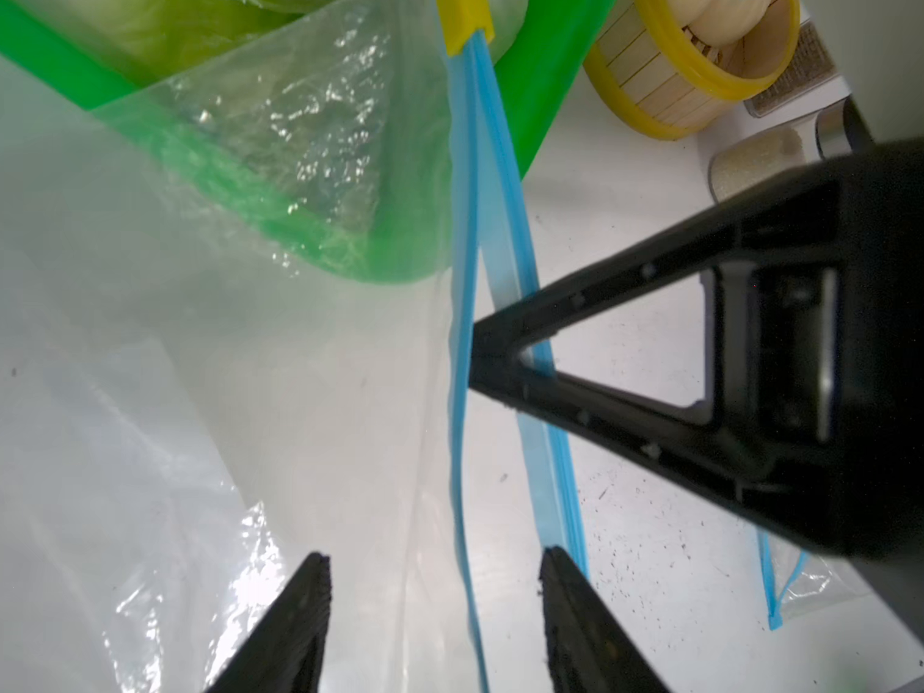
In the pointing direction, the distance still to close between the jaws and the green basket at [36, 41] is 0.08 m.
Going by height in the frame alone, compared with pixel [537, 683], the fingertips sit higher.
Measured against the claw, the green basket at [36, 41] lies left.
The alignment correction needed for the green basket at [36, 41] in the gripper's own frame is 0.12 m left and 0.11 m up.
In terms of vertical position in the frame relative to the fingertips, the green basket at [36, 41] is further up.
